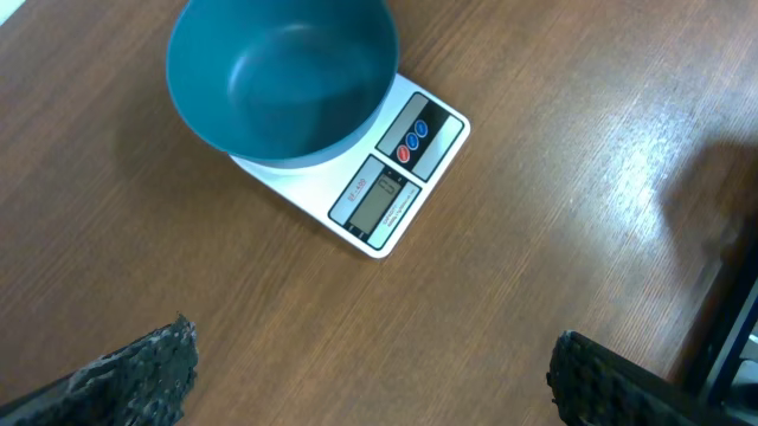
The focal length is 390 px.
The distance separating the display from the fingertips is 24.5 cm.
